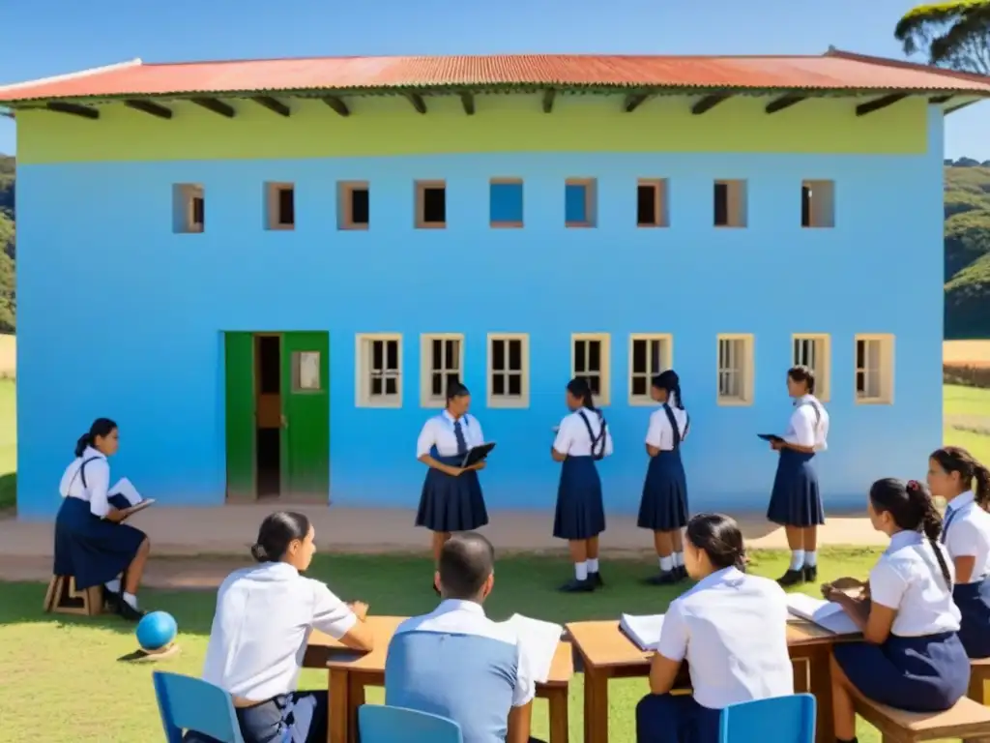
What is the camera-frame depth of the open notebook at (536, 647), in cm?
326.0
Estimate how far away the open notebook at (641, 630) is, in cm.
352.7
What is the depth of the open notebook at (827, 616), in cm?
366.8
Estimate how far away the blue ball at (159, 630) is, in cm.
525.4
